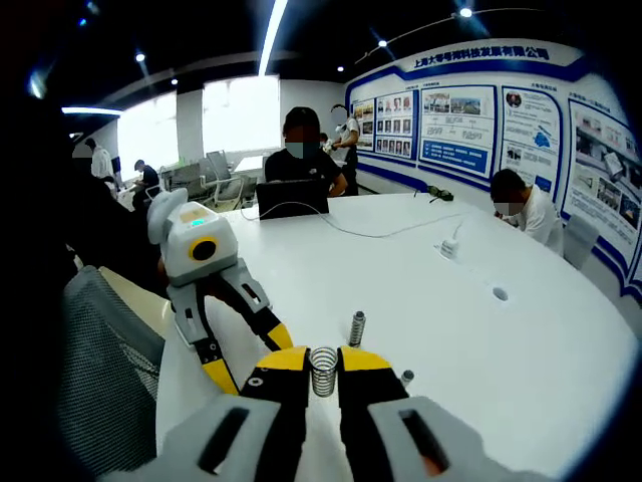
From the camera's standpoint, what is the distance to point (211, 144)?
3679mm

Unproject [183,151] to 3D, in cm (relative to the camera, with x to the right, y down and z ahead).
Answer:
(-308.3, -212.3, 350.1)

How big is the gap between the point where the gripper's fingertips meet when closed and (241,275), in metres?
0.126

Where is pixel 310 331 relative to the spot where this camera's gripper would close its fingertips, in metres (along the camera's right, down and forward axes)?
(-0.023, 0.052, 0.148)

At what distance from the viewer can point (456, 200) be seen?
3.082ft

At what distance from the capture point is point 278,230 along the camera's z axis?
1.885ft

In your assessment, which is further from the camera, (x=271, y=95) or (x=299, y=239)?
(x=271, y=95)

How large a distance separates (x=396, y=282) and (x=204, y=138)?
190.52 inches

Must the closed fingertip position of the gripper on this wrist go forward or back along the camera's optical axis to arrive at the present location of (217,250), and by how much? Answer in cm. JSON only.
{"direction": "forward", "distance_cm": 4.8}

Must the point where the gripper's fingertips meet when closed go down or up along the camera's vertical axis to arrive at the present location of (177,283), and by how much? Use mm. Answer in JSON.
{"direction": "up", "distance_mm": 28}

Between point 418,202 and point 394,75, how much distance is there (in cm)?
303.9

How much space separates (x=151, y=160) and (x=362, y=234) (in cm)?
514.0

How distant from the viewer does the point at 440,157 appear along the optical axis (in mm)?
2161

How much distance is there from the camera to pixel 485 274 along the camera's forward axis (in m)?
0.374

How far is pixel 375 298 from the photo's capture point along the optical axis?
332mm

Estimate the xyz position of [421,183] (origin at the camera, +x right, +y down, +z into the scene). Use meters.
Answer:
(1.354, -0.905, 2.623)

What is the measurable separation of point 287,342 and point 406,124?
3.293 meters

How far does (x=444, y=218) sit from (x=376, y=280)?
48.4 cm

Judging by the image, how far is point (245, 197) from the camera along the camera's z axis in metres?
2.233

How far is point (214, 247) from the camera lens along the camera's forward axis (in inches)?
6.60

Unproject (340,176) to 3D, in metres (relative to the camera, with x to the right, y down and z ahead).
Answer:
(0.097, -0.432, 1.215)

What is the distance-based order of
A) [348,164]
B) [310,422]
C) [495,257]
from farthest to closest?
1. [348,164]
2. [495,257]
3. [310,422]

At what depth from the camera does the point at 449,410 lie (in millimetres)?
153

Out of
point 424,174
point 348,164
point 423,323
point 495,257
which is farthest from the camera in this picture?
point 424,174

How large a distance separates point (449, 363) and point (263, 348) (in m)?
0.246

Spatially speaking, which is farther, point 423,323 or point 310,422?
point 423,323
